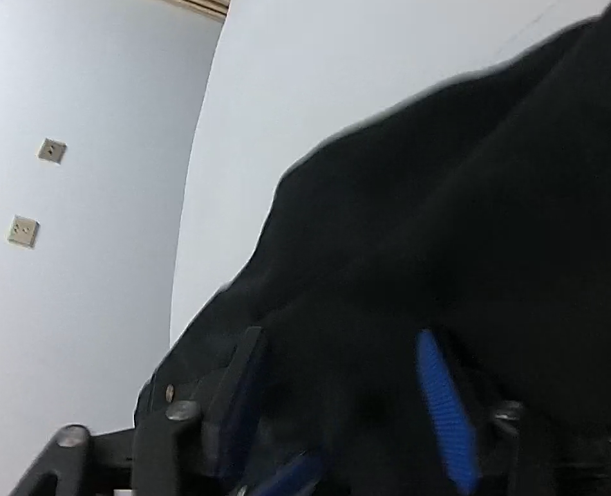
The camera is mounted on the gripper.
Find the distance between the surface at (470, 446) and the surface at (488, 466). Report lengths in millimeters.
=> Around 7 millimeters.
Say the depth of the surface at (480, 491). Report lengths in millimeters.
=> Around 64 millimeters.
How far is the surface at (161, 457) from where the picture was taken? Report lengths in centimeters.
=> Around 6.9 centimeters.
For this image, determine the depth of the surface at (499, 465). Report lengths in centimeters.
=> Around 6.5 centimeters.
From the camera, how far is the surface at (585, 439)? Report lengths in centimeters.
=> Around 6.3 centimeters.
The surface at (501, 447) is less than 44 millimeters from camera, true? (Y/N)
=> N.
